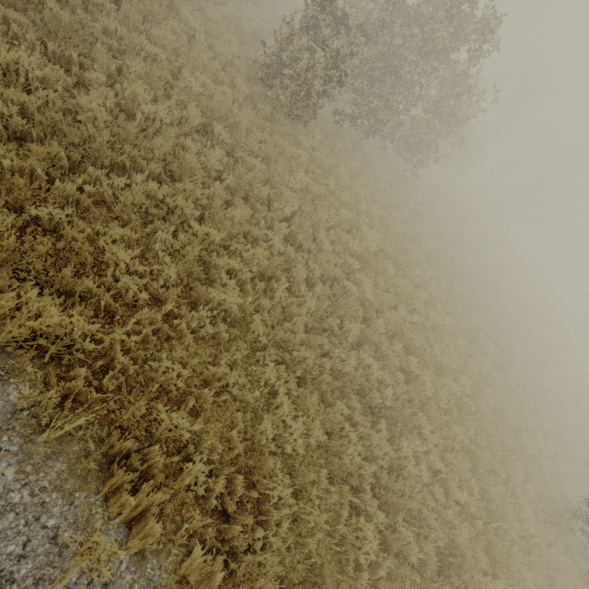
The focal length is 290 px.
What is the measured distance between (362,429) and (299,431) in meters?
1.48

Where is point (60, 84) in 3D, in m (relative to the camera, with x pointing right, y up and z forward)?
(-4.12, 3.70, 5.18)

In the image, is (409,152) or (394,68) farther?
(409,152)

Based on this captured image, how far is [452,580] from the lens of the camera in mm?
5348

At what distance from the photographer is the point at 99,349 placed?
3.52 m

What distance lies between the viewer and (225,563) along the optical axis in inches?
140

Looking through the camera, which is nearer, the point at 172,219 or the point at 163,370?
the point at 163,370

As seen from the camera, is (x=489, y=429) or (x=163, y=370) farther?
(x=489, y=429)

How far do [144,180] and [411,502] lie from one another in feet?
24.1

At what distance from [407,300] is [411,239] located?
15.0 ft

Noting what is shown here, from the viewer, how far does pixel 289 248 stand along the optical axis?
22.8ft

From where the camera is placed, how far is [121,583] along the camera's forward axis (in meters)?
2.64

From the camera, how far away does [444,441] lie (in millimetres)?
7473

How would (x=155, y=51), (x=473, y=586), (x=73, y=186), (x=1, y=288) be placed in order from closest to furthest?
(x=1, y=288) → (x=73, y=186) → (x=473, y=586) → (x=155, y=51)

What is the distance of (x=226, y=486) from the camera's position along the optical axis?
4000mm

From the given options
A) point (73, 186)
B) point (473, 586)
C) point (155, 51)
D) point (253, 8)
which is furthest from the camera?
point (253, 8)

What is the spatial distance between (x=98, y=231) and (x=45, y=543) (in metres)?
3.84

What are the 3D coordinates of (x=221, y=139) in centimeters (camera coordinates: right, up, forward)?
(-179, 379, 719)

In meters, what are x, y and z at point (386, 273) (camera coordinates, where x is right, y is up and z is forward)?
(3.02, 0.68, 9.62)

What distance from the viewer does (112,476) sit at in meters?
3.07

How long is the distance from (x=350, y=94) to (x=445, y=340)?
11122mm

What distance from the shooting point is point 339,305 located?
7.01 m
